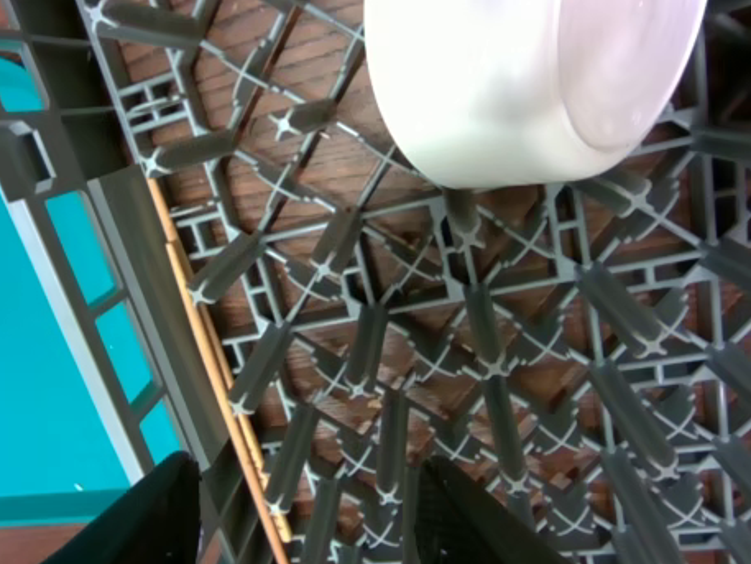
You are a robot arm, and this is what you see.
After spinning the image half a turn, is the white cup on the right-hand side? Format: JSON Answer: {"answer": "no"}
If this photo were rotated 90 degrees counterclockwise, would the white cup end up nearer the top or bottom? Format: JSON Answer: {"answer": "top"}
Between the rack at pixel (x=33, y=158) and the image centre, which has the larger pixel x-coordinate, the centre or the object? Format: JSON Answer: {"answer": "the centre"}
